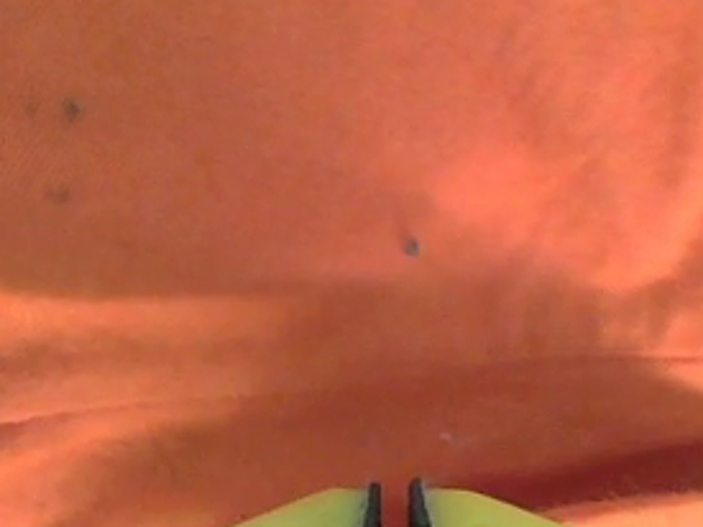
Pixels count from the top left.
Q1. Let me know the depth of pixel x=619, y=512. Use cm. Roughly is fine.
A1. 13

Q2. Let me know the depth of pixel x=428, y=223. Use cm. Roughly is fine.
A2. 12

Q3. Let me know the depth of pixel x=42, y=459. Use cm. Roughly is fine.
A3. 12

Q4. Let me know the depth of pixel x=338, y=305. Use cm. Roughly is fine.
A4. 12

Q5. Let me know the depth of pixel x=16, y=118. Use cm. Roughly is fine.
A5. 11

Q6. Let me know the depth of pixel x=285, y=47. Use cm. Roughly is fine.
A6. 11

